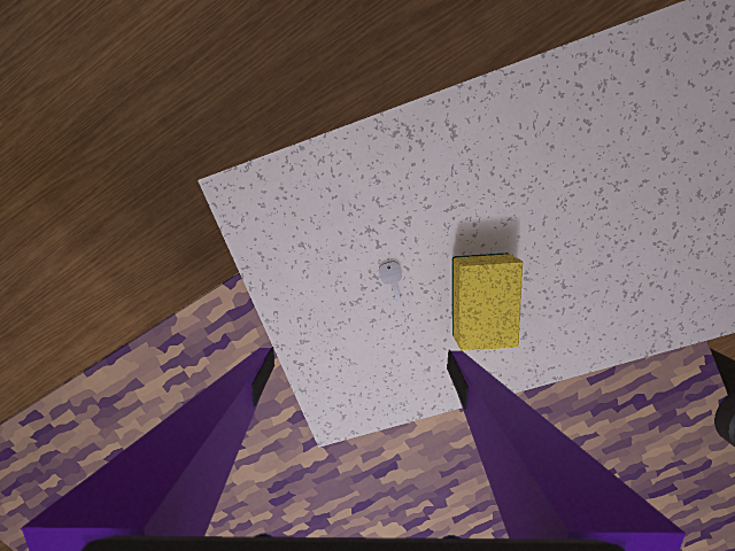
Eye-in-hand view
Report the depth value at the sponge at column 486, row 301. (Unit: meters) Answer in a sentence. Along the camera's viewing axis, the sponge at column 486, row 301 is 0.338 m out.
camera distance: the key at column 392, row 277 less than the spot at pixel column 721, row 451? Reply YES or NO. YES
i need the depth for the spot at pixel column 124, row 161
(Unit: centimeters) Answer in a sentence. The depth of the spot at pixel column 124, row 161 is 94.6 cm.
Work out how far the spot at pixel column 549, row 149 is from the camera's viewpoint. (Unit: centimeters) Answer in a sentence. The estimated depth of the spot at pixel column 549, row 149 from the camera is 33.4 cm.
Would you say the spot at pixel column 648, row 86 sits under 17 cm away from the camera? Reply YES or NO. NO
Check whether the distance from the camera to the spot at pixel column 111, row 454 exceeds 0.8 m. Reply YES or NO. NO
